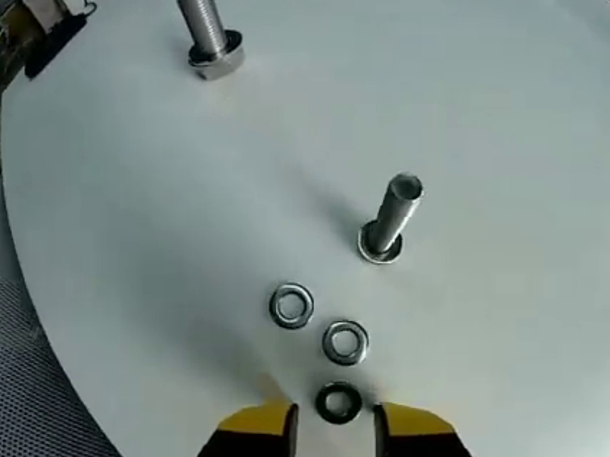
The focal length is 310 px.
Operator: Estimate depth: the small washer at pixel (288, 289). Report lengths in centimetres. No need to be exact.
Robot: 13 centimetres
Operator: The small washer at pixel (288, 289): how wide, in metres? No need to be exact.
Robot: 0.02 metres
